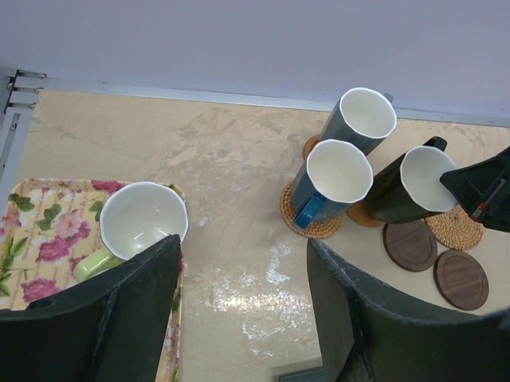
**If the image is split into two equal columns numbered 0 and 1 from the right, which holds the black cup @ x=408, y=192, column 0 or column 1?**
Column 0

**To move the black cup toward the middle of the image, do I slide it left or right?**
Left

